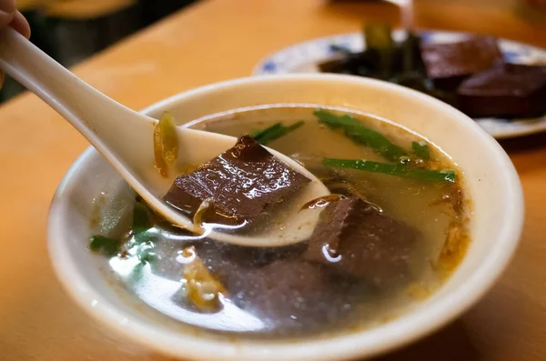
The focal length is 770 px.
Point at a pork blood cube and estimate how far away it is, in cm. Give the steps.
Pixel: (236, 185)
Edge pixels: (165, 199), (307, 177)
Size in the image = sqrt((307 - 165)^2 + (199 - 177)^2) = 144 px
True size ≈ 4.3 cm
Depth = focal length * true size / size in the image = 770 * 4.3 / 144 = 23.0 cm
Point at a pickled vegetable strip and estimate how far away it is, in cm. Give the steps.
Pixel: (166, 144)
Edge pixels: (165, 176), (166, 112)
Size in the image = sqrt((166 - 165)^2 + (176 - 112)^2) = 64 px
True size ≈ 2.0 cm
Depth = focal length * true size / size in the image = 770 * 2.0 / 64 = 24.1 cm
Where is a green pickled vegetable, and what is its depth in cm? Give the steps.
Pixel: (392, 169)
Edge pixels: (322, 161), (454, 177)
Size in the image = sqrt((454 - 322)^2 + (177 - 161)^2) = 133 px
True size ≈ 4.2 cm
Depth = focal length * true size / size in the image = 770 * 4.2 / 133 = 24.3 cm
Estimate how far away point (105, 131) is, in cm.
23.1
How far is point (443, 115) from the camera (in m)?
0.23
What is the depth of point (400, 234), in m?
0.21
